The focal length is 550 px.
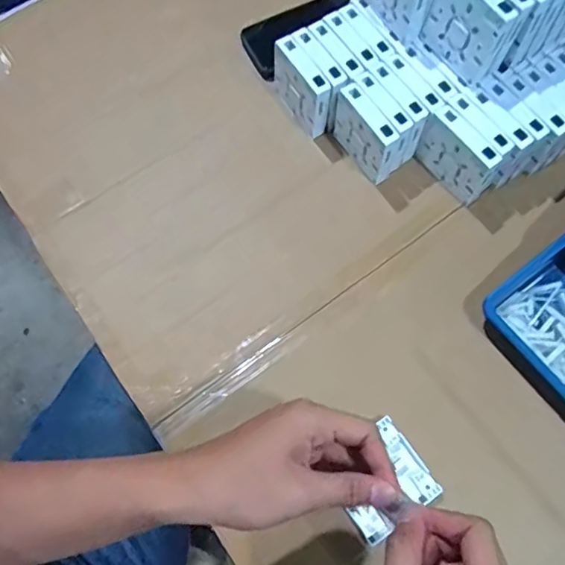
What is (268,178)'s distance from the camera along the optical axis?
26.71 inches

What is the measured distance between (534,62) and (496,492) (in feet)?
1.506

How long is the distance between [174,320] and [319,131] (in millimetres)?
288

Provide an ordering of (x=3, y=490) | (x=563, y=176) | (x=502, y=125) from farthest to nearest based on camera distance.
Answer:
(x=563, y=176)
(x=502, y=125)
(x=3, y=490)

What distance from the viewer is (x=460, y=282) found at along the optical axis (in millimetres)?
616

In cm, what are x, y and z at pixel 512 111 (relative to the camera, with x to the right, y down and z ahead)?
(24.3, -18.1, 58.5)

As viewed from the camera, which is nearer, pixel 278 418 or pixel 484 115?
pixel 278 418

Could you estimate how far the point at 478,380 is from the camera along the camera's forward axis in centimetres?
59.9

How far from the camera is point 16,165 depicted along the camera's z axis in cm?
72.7

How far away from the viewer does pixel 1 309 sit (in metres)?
1.380

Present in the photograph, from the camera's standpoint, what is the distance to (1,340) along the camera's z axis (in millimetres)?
1367

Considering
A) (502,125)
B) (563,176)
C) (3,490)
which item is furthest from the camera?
(563,176)

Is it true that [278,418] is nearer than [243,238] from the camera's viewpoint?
Yes

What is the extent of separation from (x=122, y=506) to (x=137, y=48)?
64.9 cm

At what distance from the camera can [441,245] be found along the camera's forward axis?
2.058ft

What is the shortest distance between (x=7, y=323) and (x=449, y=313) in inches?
45.41

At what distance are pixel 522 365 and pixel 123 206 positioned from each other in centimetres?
48.9

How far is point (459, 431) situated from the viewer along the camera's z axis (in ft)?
1.942

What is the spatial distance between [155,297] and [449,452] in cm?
36.3

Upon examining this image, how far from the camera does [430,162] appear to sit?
64.5 cm

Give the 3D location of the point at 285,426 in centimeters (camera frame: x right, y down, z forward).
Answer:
(0.2, 9.3, 35.7)

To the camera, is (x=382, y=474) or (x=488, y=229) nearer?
(x=382, y=474)

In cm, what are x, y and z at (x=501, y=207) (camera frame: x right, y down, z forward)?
(25.2, -8.6, 63.8)
